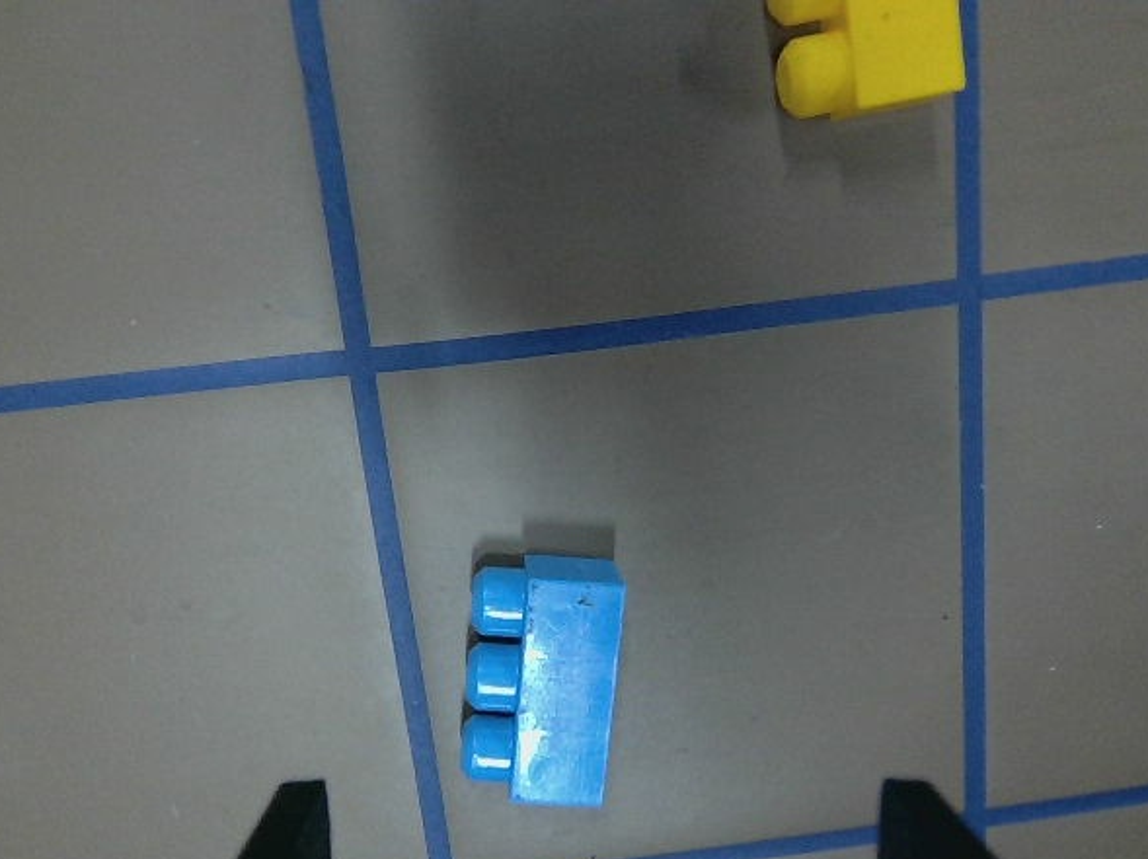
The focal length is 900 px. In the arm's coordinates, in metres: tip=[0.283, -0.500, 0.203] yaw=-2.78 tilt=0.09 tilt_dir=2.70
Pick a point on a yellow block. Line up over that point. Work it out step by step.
Yellow block: pixel (878, 53)
Where the gripper would land: (541, 526)
Offset right in the picture ≈ 0.114 m
Offset up in the picture ≈ 0.165 m
Picture right, in the arm's axes = (cos(yaw), sin(yaw)) = (cos(-2.78), sin(-2.78)) = (-0.935, -0.354)
Picture up, in the arm's axes = (-sin(yaw), cos(yaw)) = (0.354, -0.935)
Move = offset right × picture right + offset up × picture up = 0.114 × (-0.935, -0.354) + 0.165 × (0.354, -0.935) = (-0.048, -0.195) m
Goal = tip + move = (0.283, -0.500) + (-0.048, -0.195) = (0.235, -0.695) m
Length of the move = √((-0.048)² + (-0.195)²) = 0.201 m
Lined up to begin with (within 0.02 m)? 0.201 ≥ 0.02, so no
